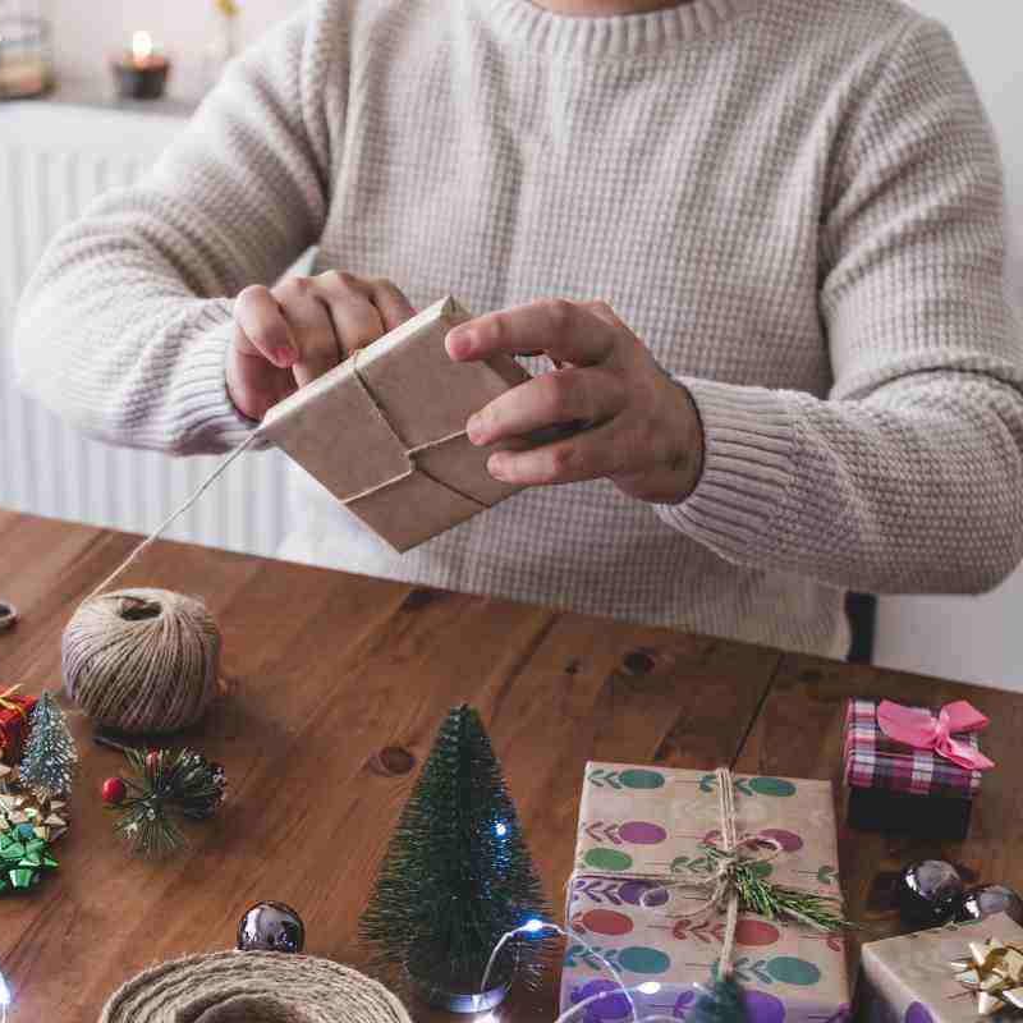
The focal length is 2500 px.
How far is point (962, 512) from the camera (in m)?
1.410
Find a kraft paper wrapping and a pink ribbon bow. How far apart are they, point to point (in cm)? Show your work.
Kraft paper wrapping: at (400, 430), depth ≈ 121.5 cm
Pink ribbon bow: at (937, 730), depth ≈ 123.5 cm
Gap in the image plane ≈ 30.5 cm
Depth gap = 123.5 − 121.5 = 2.0 cm
Distance = √(gap in the image plane² + depth gap²) = √(30.5² + 2.0²) = 30.6 cm
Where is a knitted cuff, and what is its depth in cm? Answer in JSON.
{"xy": [738, 469], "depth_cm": 132.2}
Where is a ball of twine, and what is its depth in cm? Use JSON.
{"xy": [142, 660], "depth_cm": 128.4}
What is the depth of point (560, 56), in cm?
158.8
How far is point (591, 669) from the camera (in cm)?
137.6
